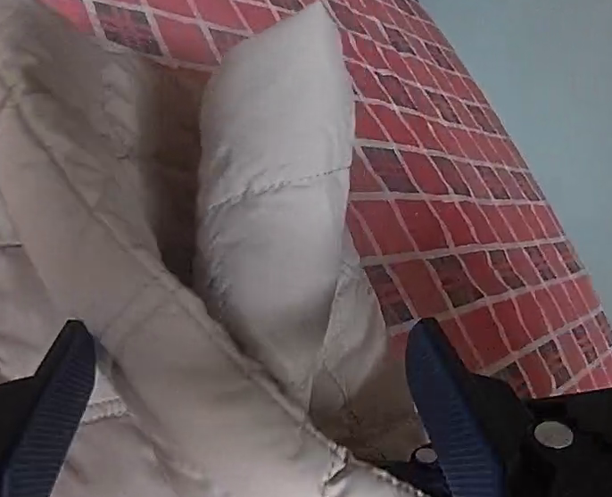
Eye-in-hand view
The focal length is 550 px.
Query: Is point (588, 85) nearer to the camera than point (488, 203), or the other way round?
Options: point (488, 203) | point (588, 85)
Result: point (488, 203)
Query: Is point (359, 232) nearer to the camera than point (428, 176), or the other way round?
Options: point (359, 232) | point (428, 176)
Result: point (359, 232)
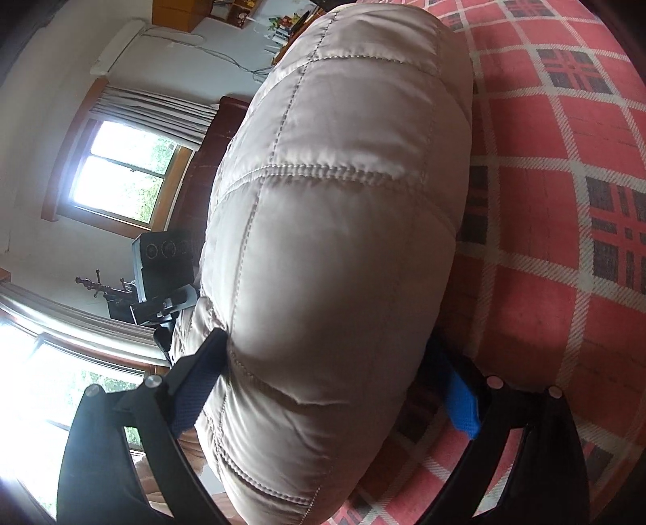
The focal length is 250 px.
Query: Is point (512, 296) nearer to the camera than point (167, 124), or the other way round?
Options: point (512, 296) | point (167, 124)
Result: point (512, 296)
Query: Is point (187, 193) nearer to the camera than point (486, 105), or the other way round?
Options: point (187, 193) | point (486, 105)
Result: point (486, 105)
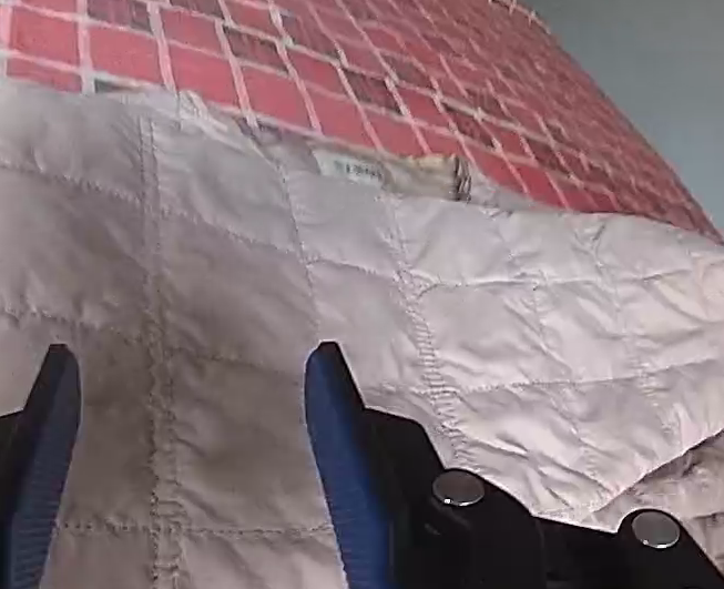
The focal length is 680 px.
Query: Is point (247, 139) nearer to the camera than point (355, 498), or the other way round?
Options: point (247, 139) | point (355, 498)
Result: point (355, 498)
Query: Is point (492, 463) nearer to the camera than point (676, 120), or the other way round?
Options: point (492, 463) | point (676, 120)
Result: point (492, 463)
